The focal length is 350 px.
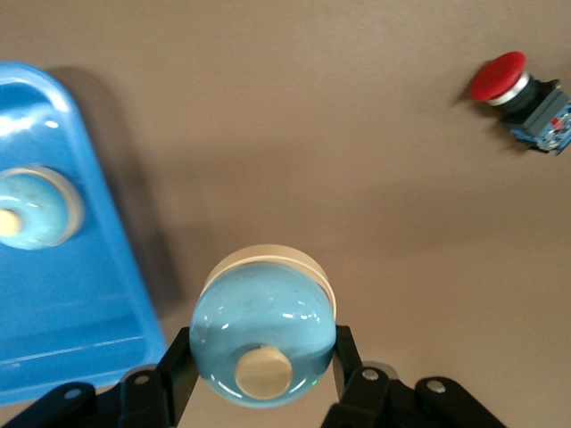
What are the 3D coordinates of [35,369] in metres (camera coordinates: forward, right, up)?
(0.315, -0.232, -0.142)

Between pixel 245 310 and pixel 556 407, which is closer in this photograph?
pixel 245 310

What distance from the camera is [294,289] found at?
126mm

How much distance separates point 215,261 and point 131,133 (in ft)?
0.403

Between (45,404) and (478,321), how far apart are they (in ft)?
1.133

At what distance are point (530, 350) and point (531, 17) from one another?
0.991 ft

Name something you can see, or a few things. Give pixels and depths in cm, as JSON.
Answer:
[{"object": "bell", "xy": [262, 333], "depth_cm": 11.9}]

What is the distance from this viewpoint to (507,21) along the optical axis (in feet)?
0.806

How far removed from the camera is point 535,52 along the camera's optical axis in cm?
25.3

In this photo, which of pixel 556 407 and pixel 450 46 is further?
pixel 556 407

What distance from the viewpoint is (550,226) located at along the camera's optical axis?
299 millimetres

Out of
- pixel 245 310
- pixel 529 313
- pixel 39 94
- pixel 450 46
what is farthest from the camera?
pixel 529 313

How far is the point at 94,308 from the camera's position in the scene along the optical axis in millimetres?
309

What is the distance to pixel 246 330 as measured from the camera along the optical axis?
0.120 meters

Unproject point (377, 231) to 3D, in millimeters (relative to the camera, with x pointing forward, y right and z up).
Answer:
(295, 77, -14)

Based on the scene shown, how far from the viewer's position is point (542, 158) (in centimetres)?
27.8

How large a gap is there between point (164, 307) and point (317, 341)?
226 millimetres

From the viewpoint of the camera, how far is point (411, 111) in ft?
0.864
